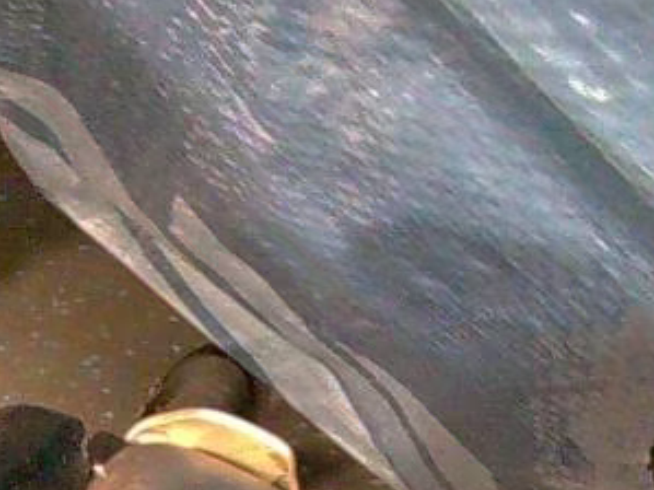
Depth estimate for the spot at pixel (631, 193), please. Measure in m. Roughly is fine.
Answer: Approx. 0.09 meters.
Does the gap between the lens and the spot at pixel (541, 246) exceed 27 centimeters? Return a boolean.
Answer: False
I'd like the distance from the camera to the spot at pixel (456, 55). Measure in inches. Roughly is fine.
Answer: Approx. 4 inches.
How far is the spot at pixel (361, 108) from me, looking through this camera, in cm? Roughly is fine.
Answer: Approx. 12 centimeters.
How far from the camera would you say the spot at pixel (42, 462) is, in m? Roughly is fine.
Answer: Approx. 0.08 meters.
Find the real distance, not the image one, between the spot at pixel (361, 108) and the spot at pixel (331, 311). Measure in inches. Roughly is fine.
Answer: Approx. 3 inches.
